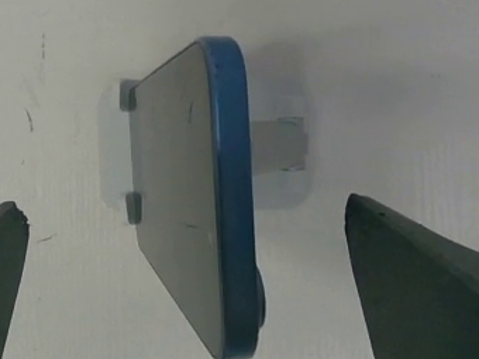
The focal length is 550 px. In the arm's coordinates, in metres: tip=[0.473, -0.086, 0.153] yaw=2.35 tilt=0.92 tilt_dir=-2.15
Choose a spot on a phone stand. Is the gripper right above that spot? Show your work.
Phone stand: at (285, 144)
Spot straight below the gripper: (185, 211)
Gap right in the picture ≈ 0.015 m
Gap up in the picture ≈ 0.020 m
Picture right, in the arm's axes = (cos(yaw), sin(yaw)) = (cos(2.35), sin(2.35)) = (-0.703, 0.711)
Picture up, in the arm's axes = (-sin(yaw), cos(yaw)) = (-0.711, -0.703)
Move = gap right × picture right + gap up × picture up = 0.015 × (-0.703, 0.711) + 0.020 × (-0.711, -0.703) = (-0.025, -0.003) m
Target = tip + move = (0.473, -0.086) + (-0.025, -0.003) = (0.448, -0.089) m
Distance to move = √((-0.025)² + (-0.003)²) = 0.025 m
Lined up (within 0.02 m)? 0.025 ≥ 0.02, so no
